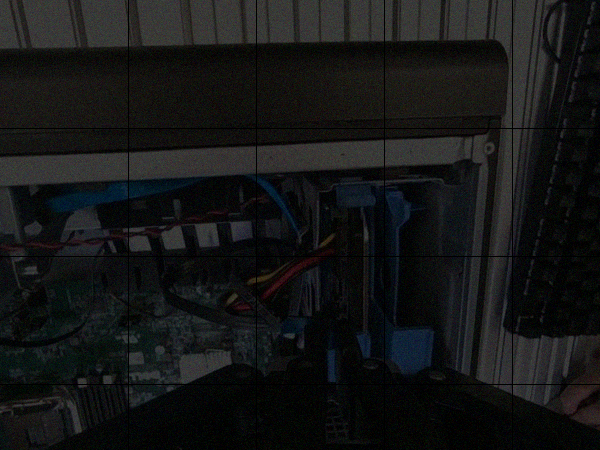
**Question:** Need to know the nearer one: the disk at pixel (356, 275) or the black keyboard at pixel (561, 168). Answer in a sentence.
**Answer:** Pretty sure it's the disk.

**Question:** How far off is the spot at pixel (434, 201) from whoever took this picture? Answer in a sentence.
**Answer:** The depth is 21.2 cm.

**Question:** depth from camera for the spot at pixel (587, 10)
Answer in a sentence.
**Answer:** That's 29.9 cm.

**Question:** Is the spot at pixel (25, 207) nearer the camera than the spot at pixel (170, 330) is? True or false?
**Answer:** true

